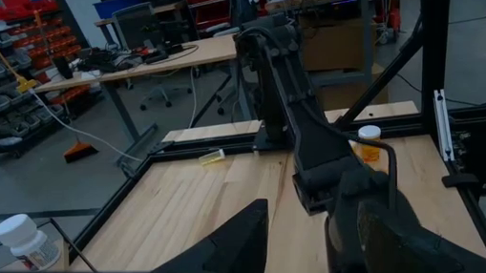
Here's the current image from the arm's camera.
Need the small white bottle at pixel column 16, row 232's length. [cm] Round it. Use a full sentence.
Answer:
At its longest, the small white bottle at pixel column 16, row 232 measures roughly 7 centimeters.
